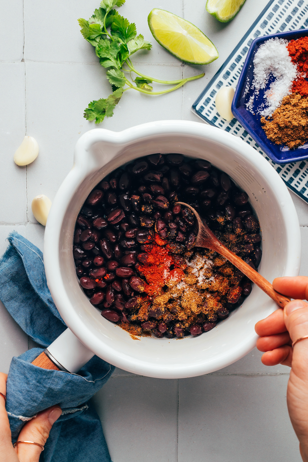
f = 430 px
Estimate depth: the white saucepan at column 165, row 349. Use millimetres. ~294 mm
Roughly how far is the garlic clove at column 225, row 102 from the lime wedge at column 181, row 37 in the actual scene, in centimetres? ~6.2 cm
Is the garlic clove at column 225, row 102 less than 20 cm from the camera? No
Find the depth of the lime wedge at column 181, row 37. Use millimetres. ~342 mm
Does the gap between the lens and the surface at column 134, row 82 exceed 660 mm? No
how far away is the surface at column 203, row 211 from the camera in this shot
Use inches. ~12.2 in
